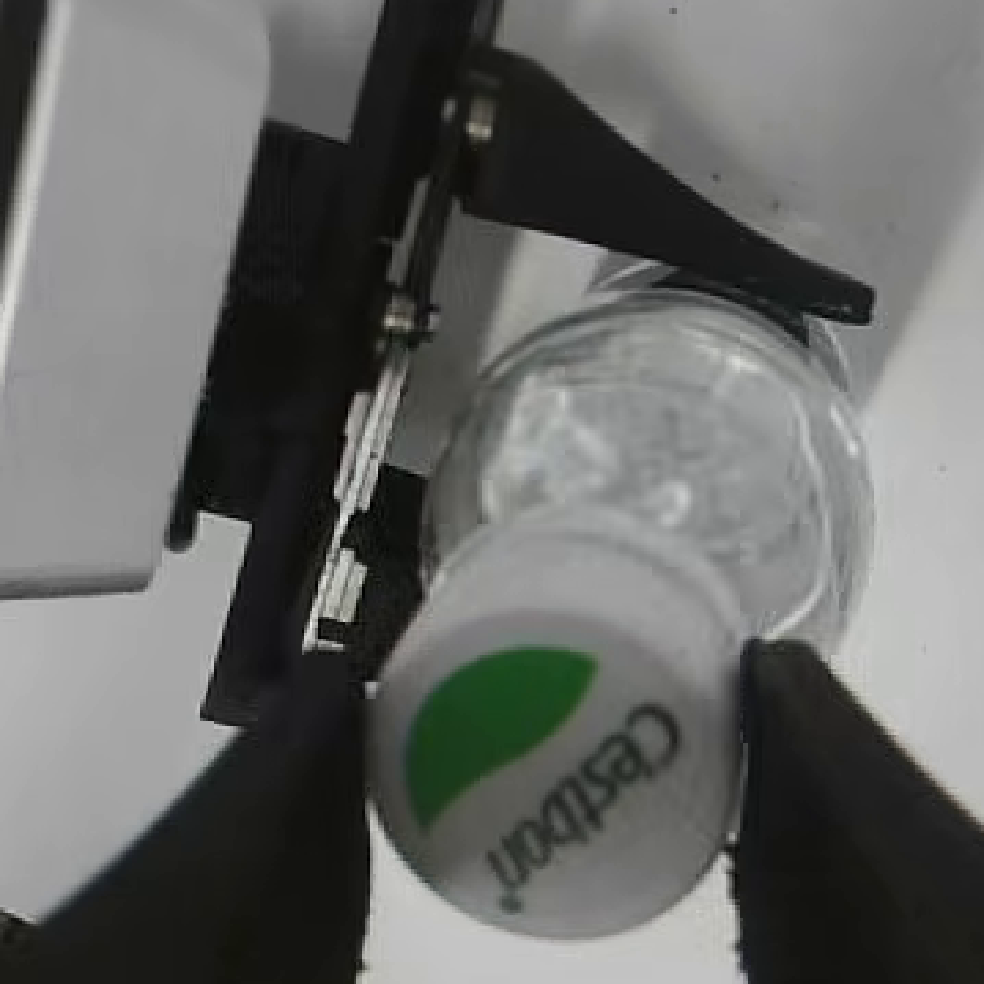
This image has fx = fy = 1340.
What's the lateral misalignment of the bottle relative to the jaws (metres)?
Right by 0.004 meters.

The white cap within 0.03 meters of the fingers' ends?
a) Yes
b) No
a

Find the gripper-frame vertical offset from the pointing axis to the bottle. Give it in metres.
Up by 0.016 meters.

